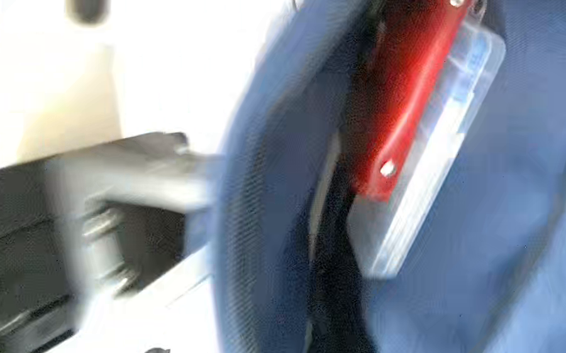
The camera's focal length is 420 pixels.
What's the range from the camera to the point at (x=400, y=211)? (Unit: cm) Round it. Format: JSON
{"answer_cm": 19}
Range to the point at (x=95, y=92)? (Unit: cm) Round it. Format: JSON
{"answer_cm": 19}
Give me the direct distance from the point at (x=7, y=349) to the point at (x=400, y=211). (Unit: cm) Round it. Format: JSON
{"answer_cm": 15}
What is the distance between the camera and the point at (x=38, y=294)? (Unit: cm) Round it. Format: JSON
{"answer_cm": 18}
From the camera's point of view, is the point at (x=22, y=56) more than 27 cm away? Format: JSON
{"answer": false}
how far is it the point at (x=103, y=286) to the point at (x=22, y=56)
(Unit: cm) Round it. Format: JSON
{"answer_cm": 8}
